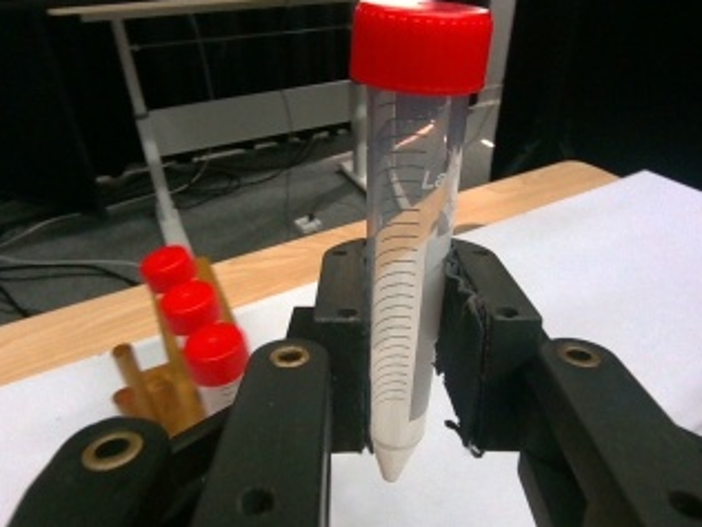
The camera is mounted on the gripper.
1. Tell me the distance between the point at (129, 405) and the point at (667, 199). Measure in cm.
54
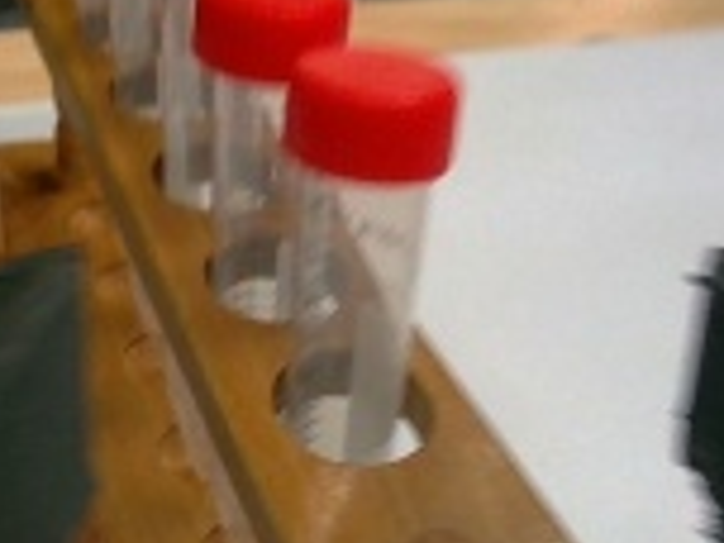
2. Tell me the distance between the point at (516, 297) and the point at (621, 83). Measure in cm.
17
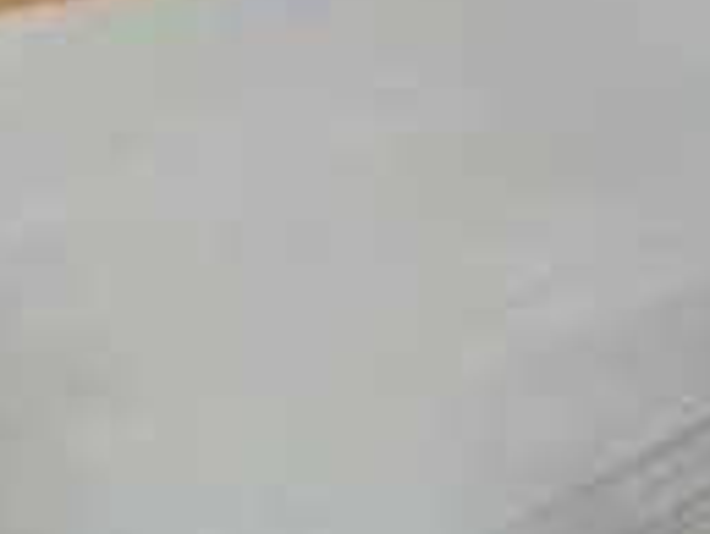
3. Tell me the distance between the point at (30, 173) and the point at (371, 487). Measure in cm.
14
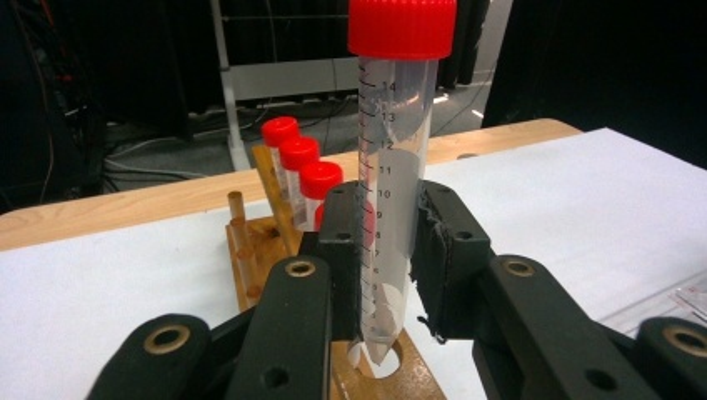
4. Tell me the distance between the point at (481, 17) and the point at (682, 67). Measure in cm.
171
